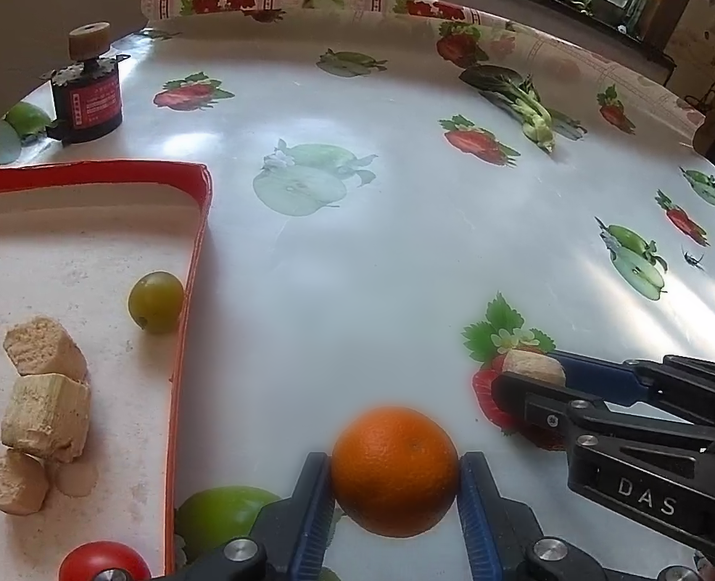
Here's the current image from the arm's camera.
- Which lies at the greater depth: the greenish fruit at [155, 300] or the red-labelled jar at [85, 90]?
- the red-labelled jar
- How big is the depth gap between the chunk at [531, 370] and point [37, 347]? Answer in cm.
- 4.9 cm.
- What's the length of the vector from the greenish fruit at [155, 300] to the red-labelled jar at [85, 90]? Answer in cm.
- Approximately 22.0 cm.
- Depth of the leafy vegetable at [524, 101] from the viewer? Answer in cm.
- Looks like 45.9 cm.
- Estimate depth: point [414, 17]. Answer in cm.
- Estimated at 46.8 cm.
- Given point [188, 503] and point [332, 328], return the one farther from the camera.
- Point [332, 328] is further.
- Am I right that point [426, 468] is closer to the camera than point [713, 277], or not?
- Yes
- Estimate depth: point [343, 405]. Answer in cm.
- 19.0 cm from the camera.
